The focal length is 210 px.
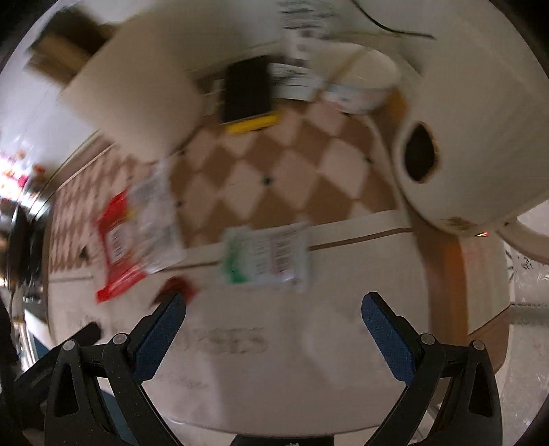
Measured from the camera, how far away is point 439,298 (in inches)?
7.17

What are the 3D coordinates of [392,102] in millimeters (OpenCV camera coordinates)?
(170, -186, 241)

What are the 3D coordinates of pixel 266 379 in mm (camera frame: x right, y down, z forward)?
(-10, 162, 193)

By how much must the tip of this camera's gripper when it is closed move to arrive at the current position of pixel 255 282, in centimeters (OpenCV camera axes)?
(-2.3, 1.9, 9.1)

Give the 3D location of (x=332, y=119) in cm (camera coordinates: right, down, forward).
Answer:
(7.3, -14.3, 24.8)

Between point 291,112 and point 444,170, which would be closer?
point 444,170

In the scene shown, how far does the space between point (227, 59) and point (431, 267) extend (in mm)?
448

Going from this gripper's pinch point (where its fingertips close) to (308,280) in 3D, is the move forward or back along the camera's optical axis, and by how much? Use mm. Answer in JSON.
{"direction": "forward", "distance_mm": 82}

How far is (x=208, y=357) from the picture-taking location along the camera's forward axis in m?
0.211

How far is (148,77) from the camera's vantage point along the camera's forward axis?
0.594 feet

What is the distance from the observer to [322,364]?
0.187 m

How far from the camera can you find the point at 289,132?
0.836 feet

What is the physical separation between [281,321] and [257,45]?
0.431m

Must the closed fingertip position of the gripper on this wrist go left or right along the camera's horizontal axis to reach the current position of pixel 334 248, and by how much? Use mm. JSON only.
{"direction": "right", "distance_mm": 57}

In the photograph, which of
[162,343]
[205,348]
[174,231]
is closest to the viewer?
[162,343]

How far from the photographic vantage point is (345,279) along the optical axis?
0.671ft

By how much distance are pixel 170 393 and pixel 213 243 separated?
0.742 feet

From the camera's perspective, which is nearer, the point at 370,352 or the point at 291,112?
the point at 370,352

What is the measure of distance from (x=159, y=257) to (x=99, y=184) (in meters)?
0.264

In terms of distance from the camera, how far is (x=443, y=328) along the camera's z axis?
0.171 m

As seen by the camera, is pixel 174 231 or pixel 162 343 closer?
pixel 162 343

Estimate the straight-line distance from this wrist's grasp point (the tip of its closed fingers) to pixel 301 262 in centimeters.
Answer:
9.1

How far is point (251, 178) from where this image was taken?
25.0 centimetres

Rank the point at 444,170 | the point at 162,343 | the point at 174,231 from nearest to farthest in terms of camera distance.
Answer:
the point at 162,343 → the point at 444,170 → the point at 174,231

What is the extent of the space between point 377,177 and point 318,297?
0.147m

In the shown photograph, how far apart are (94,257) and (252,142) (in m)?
0.338

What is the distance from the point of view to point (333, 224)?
8.60 inches
